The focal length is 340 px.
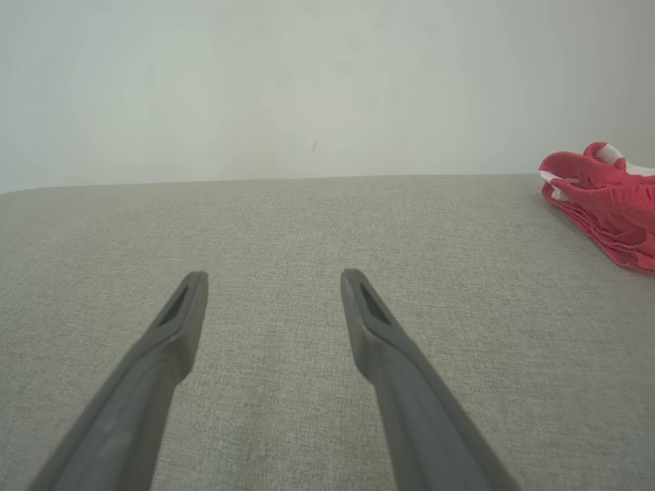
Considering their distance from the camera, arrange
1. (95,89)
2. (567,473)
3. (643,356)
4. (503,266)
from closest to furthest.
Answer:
1. (567,473)
2. (643,356)
3. (503,266)
4. (95,89)

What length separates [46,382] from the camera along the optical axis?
0.581ft

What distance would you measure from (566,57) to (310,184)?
1.280 ft

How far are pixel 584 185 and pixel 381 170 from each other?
33.1cm

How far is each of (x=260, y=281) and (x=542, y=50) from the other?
1.659 ft

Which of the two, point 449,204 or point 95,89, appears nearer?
point 449,204

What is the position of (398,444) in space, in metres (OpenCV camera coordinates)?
(0.014, 0.040, 0.067)

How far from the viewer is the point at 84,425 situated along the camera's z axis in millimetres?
54

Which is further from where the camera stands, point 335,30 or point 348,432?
point 335,30

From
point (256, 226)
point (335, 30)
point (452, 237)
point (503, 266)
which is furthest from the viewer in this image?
point (335, 30)

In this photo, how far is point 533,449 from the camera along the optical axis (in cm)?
14.7

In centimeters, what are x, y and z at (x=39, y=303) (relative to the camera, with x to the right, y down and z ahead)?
(-22.5, 4.5, 23.1)

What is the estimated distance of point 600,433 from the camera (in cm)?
15.3

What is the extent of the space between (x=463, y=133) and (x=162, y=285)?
0.50m

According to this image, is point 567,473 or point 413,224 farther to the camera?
point 413,224

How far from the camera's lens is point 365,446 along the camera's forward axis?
15.0 cm

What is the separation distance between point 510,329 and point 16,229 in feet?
1.62

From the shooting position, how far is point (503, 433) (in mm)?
153

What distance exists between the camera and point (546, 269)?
246 millimetres

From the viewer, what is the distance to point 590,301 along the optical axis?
219 mm

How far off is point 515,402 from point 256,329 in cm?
14.3

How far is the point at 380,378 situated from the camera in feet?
0.26

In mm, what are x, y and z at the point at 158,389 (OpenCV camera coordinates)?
(-37, 32, 68)
